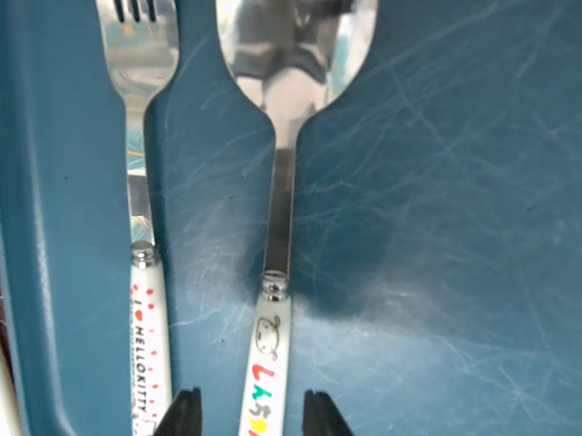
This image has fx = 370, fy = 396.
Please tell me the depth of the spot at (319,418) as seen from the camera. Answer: 8.4 centimeters.
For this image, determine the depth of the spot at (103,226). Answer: 11.7 centimeters.
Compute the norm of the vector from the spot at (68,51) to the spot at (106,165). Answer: 3.3 centimeters.
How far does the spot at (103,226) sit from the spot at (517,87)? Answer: 12.4 centimeters.
